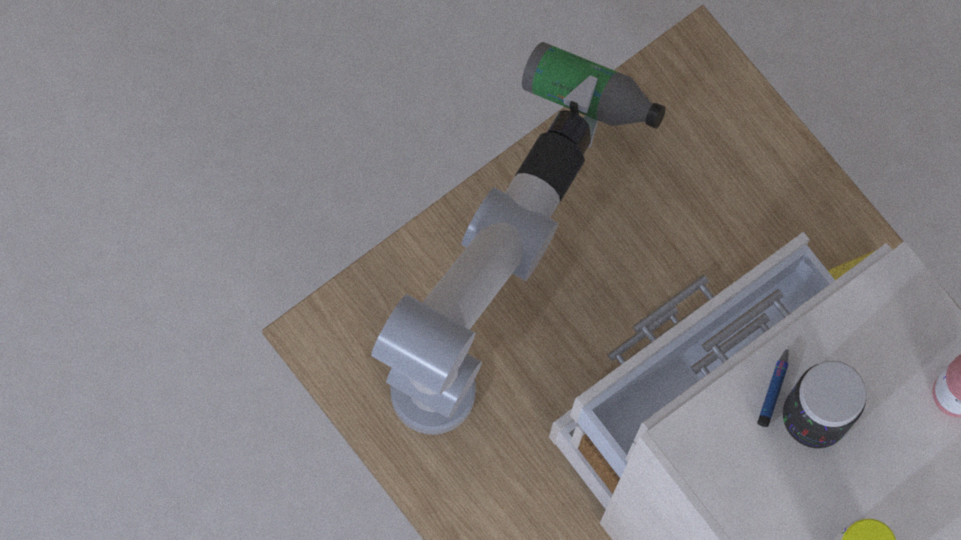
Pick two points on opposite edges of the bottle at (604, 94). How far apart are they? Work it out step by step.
Physical span ~ 18.5 cm
Edge pixels: (526, 63), (662, 118)
Apparent span = sqrt((662 - 526)**2 + (118 - 63)**2) = 147 px
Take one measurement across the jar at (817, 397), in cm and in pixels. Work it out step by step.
Physical span ~ 7.1 cm
Edge pixels: (797, 381), (851, 426)
Apparent span = sqrt((851 - 797)**2 + (426 - 381)**2) = 70 px
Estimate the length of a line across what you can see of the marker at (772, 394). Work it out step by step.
Physical span ~ 9.2 cm
Edge pixels: (762, 426), (788, 346)
Apparent span = sqrt((788 - 762)**2 + (426 - 346)**2) = 84 px
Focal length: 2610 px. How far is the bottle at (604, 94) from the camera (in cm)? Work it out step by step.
Distance = focal length * physical span / apparent span = 2610 * 18.5 / 147 = 328.5 cm
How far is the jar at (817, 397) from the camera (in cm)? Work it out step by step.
Distance = focal length * physical span / apparent span = 2610 * 7.1 / 70 = 264.7 cm
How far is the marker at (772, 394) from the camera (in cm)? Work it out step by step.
Distance = focal length * physical span / apparent span = 2610 * 9.2 / 84 = 285.9 cm
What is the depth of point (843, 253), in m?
3.402
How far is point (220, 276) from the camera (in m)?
4.153
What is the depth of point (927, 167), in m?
4.238
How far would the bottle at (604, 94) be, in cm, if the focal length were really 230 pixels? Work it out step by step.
Distance = focal length * physical span / apparent span = 230 * 18.5 / 147 = 28.9 cm
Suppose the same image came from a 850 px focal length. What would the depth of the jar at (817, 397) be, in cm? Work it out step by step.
Distance = focal length * physical span / apparent span = 850 * 7.1 / 70 = 86.2 cm
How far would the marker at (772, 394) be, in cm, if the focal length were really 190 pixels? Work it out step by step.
Distance = focal length * physical span / apparent span = 190 * 9.2 / 84 = 20.8 cm
